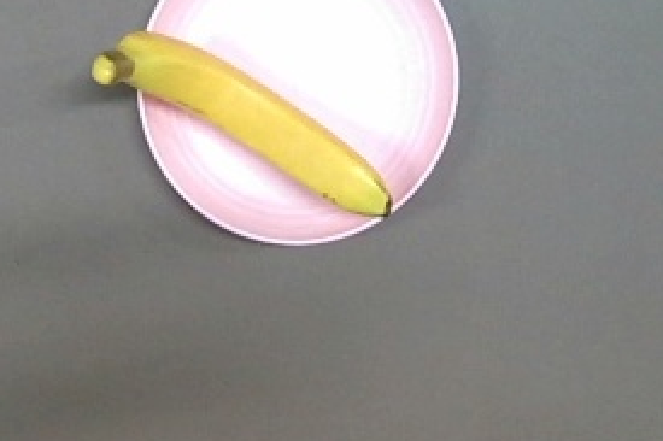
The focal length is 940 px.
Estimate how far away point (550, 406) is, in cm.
64.1
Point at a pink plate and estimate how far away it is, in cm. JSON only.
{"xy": [314, 6], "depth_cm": 57.2}
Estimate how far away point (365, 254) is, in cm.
61.8
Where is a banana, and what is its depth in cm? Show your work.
Location: (165, 66)
Edge pixels: (116, 48), (386, 187)
Span in pixels = √((386 − 116)² + (187 − 48)²) = 304 px
Real span ≈ 17.8 cm
Distance = focal length × real span / span in pixels = 940 × 17.8 / 304 = 55.0 cm
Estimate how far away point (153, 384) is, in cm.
64.3
